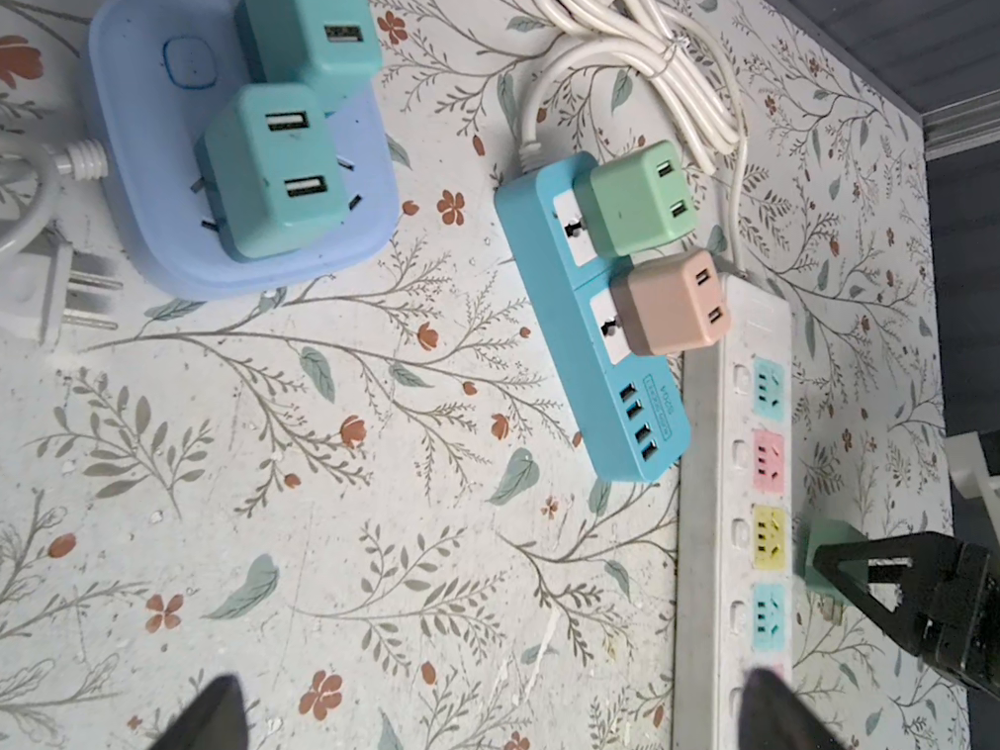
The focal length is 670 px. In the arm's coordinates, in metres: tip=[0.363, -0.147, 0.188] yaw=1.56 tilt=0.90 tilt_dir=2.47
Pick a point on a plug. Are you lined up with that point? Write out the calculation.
Plug: at (826, 536)
Going straight down, the gripper lands at: (177, 577)
Offset right in the image ~ 0.418 m
Offset up in the image ~ -0.010 m, after correcting for the viewing angle (in raw pixels, the point is above the landing spot)
Image right, in the arm's axes = (cos(yaw), sin(yaw)) = (cos(1.56), sin(1.56)) = (0.011, 1.000)
Image up, in the arm's axes = (-sin(yaw), cos(yaw)) = (-1.000, 0.011)
Move = offset right * image right + offset up * image up = 0.418 * (0.011, 1.000) + (-0.010) * (-1.000, 0.011) = (0.015, 0.418) m
New position = tip + move = (0.363, -0.147) + (0.015, 0.418) = (0.378, 0.271) m
Length of the move = sqrt(0.015**2 + 0.418**2) = 0.418 m
Lined up (within 0.02 m)? 0.418 >= 0.02, so no
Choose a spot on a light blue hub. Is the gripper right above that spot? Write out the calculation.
Light blue hub: at (157, 219)
Going straight down, the gripper lands at: (177, 577)
Offset right in the image ~ -0.022 m
Offset up in the image ~ 0.106 m
Image right, in the arm's axes = (cos(yaw), sin(yaw)) = (cos(1.56), sin(1.56)) = (0.011, 1.000)
Image up, in the arm's axes = (-sin(yaw), cos(yaw)) = (-1.000, 0.011)
Move = offset right * image right + offset up * image up = -0.022 * (0.011, 1.000) + 0.106 * (-1.000, 0.011) = (-0.106, -0.021) m
New position = tip + move = (0.363, -0.147) + (-0.106, -0.021) = (0.257, -0.168) m
Length of the move = sqrt((-0.106)**2 + (-0.021)**2) = 0.108 m
Lined up (within 0.02 m)? 0.108 >= 0.02, so no
